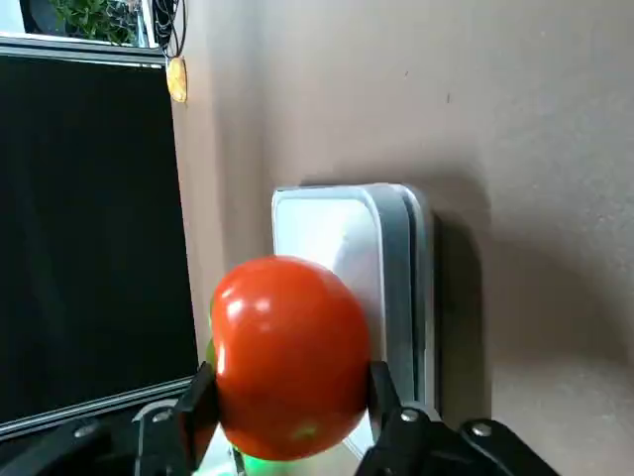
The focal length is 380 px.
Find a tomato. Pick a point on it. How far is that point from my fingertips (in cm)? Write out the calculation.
Where the fingertips would meet: pixel (297, 374), depth ≈ 15.6 cm
Tomato: pixel (289, 327), depth ≈ 12.5 cm
Ahead = object depth - fingertip depth = 12.5 - 15.6 = -3.1 cm
Right of the fingertips ≈ -0.1 cm
Down from the fingertips ≈ -2.6 cm
Distance = sqrt(ahead^2 + right^2 + down^2) = sqrt((-3.1)^2 + (-0.1)^2 + (-2.6)^2) = 4.0 cm
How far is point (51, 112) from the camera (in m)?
1.01
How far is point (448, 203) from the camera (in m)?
0.17
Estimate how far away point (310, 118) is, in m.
0.29
